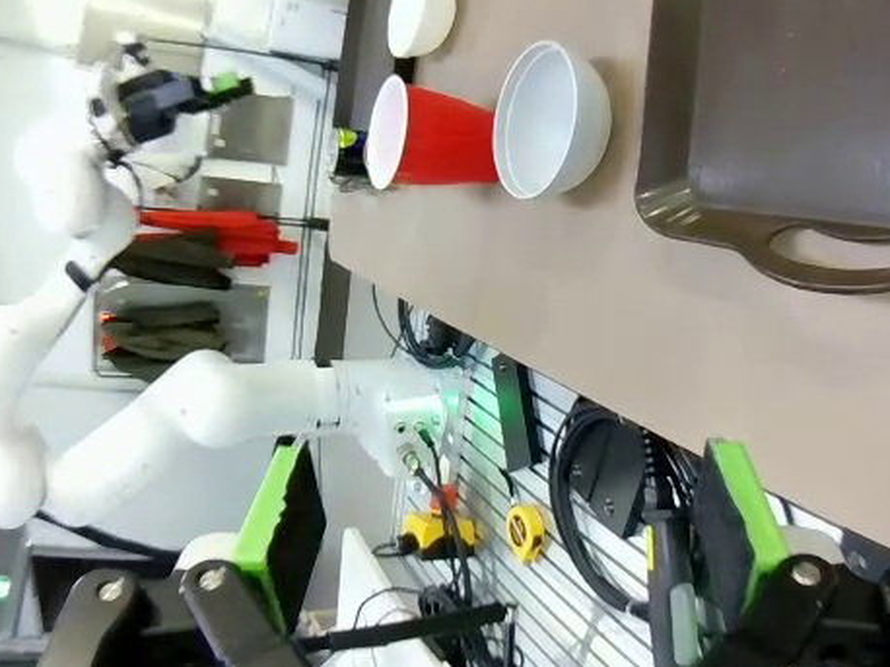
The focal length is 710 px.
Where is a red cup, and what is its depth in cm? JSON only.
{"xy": [444, 137], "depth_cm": 57.3}
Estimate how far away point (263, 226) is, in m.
4.109
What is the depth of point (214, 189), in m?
4.064
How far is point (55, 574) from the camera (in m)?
3.535
